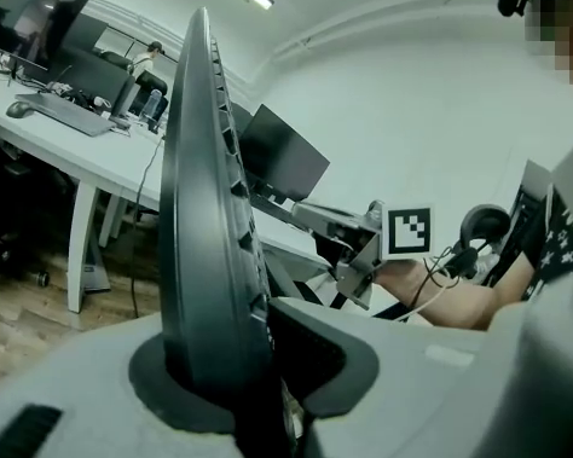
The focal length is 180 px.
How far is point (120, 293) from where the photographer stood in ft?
2.412

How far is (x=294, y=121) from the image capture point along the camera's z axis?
2043mm

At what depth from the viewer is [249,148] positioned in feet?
2.952

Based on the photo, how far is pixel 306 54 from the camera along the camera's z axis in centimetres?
244.1

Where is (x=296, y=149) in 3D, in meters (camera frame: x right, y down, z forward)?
(0.072, -0.475, 1.038)

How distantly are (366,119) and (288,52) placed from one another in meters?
2.434

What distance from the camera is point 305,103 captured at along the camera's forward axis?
79.73 inches

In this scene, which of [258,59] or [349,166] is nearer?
[349,166]

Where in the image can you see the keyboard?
[208,220]

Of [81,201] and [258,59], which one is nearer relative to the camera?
[81,201]

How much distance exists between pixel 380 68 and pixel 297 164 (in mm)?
1512

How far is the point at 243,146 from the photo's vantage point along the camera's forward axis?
88.2 cm

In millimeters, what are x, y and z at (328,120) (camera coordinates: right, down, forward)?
(455, -1083, 1673)

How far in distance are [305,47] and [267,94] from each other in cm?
107.8

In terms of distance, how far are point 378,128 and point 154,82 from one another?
2.060 m

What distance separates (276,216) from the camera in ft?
3.203

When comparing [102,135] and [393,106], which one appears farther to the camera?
[393,106]

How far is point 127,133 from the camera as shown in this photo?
555 millimetres
